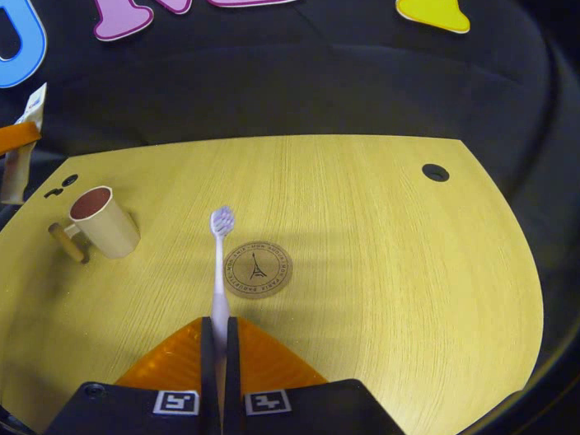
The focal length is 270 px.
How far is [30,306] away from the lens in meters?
0.257

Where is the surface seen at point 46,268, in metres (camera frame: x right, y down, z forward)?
(-0.422, 0.117, 0.317)

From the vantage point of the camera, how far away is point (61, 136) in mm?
469

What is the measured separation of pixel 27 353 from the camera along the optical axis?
198 mm

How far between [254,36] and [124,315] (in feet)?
1.702

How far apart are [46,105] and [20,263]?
1.405 feet

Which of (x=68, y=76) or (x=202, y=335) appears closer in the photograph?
(x=202, y=335)

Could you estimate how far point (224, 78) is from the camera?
40.8 centimetres

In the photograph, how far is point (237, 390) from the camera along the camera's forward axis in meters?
0.073

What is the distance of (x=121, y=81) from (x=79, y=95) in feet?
0.400

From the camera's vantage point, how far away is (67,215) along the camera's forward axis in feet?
1.382

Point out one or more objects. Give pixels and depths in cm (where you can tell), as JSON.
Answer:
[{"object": "toothbrush", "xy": [220, 257]}, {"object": "cup", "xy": [104, 220], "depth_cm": 29.5}, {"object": "coaster", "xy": [259, 268], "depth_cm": 33.9}]

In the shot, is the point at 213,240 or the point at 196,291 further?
the point at 213,240

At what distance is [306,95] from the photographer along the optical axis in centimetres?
45.2

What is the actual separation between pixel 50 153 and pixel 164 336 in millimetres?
726

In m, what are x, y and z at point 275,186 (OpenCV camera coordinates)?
(-0.024, -0.060, 0.459)

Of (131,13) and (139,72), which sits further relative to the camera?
(139,72)

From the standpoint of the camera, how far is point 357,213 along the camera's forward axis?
40.5cm
